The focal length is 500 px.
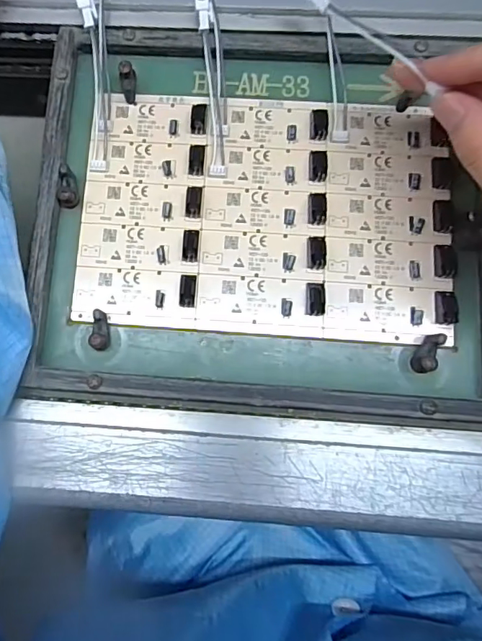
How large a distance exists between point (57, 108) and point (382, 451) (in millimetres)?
241

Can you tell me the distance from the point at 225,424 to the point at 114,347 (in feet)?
0.222

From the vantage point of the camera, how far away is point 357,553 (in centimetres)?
44.5

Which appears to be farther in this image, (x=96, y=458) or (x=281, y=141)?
(x=281, y=141)

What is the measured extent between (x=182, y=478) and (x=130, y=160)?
0.549ft

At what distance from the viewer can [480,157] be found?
20.6cm

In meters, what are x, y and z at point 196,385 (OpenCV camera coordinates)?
(-0.023, 0.031, 0.247)

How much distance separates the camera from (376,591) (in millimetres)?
421

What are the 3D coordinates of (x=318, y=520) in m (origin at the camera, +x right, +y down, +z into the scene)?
(0.034, 0.091, 0.245)

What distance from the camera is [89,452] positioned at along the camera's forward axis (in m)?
0.238

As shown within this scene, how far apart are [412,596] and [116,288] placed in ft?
1.124

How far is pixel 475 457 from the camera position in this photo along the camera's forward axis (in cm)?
25.7

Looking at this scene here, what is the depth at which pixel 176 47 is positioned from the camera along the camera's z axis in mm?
263

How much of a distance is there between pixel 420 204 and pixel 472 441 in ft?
0.394

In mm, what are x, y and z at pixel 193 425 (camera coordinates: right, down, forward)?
(-24, 50, 247)

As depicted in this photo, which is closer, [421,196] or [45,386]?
[45,386]

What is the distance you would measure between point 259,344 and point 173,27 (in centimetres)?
18.3

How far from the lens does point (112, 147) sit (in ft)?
0.862

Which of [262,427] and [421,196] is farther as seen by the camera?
[421,196]

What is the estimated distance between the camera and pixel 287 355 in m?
0.261

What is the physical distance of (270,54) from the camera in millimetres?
271
